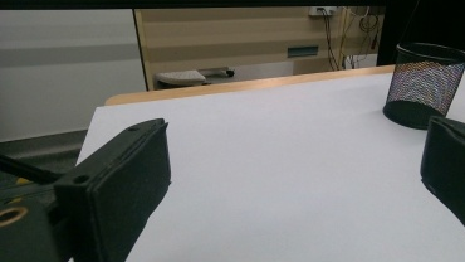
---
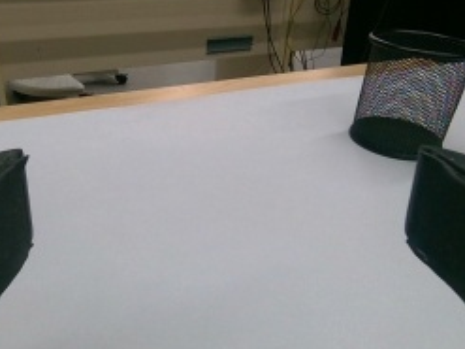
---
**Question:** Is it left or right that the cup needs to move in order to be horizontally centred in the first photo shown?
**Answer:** left

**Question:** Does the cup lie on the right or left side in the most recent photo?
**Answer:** right

